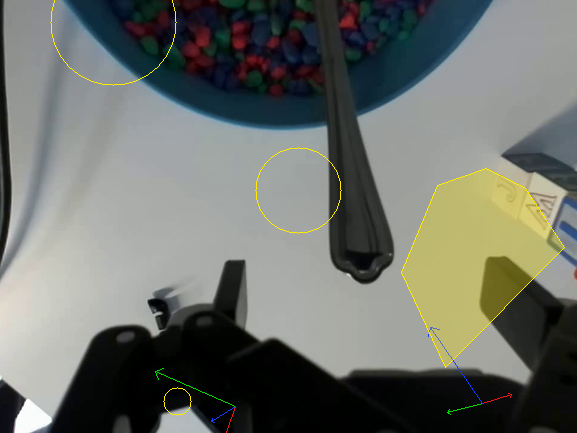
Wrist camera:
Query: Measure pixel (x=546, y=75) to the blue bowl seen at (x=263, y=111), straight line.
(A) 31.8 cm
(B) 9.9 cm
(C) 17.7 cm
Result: (C) 17.7 cm
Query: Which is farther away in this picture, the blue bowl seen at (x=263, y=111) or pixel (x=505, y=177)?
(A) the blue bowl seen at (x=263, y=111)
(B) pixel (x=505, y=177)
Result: (B) pixel (x=505, y=177)
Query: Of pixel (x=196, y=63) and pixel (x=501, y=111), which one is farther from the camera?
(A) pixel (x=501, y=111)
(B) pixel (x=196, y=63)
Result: (A) pixel (x=501, y=111)
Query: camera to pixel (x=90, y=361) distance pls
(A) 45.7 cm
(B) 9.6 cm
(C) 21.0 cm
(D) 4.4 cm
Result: (B) 9.6 cm
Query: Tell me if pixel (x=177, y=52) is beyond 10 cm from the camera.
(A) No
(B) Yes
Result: (B) Yes
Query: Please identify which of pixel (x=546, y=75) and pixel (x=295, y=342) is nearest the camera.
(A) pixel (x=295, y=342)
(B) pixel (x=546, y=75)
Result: (B) pixel (x=546, y=75)
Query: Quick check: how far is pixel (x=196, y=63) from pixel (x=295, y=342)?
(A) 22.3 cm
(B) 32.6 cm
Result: (A) 22.3 cm
